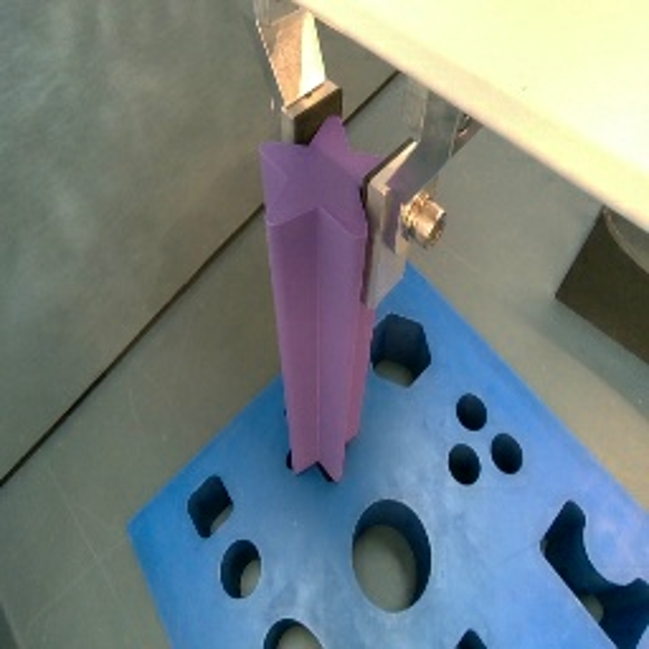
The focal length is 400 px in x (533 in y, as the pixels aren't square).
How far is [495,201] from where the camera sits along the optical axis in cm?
38.1

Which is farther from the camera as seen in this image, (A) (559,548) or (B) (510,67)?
(A) (559,548)

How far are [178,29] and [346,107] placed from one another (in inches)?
6.92

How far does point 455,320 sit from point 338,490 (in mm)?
118

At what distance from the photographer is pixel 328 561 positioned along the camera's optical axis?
0.697 feet

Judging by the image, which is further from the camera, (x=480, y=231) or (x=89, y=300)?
(x=480, y=231)

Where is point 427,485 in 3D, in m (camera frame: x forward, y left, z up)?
(0.226, -0.063, -0.068)

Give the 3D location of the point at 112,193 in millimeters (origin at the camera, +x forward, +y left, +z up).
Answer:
(313, 162, 80)

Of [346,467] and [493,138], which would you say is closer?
[346,467]

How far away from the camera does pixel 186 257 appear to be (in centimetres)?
34.8

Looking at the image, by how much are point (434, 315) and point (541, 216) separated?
0.587ft

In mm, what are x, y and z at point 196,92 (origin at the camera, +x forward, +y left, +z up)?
(344, 105, 154)

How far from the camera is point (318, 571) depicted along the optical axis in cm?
21.0

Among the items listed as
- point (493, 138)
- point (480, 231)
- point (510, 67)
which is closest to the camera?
point (510, 67)

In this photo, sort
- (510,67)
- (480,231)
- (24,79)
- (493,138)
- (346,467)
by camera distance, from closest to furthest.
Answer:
(510,67), (346,467), (24,79), (480,231), (493,138)

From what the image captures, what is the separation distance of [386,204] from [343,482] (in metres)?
0.151

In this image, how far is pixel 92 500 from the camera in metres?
0.280

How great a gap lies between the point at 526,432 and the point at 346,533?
11.7cm

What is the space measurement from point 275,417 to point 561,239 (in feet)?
0.953

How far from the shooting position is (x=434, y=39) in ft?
0.242

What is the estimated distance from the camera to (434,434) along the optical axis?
0.782 feet

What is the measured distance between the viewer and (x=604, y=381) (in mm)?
301

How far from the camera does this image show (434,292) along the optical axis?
10.99 inches
